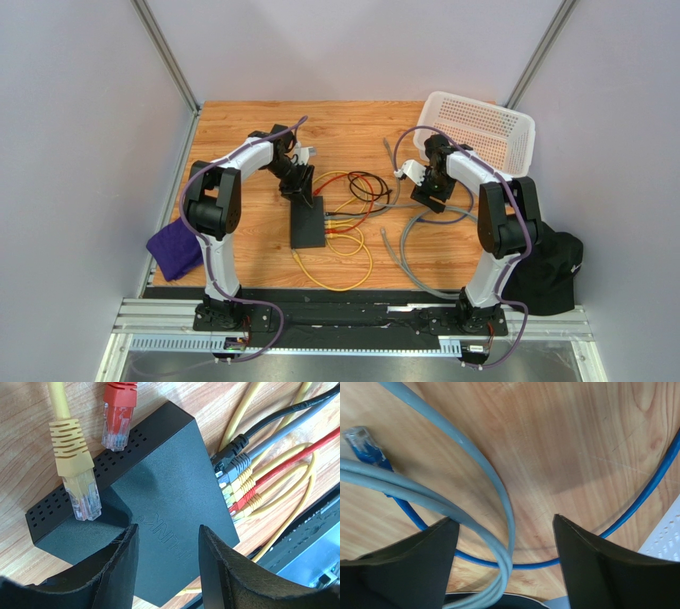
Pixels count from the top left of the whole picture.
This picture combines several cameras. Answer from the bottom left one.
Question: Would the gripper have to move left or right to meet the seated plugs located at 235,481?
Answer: Right.

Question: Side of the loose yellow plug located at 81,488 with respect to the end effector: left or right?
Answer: Left.

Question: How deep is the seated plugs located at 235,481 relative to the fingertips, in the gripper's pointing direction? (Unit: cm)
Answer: 5.6 cm.

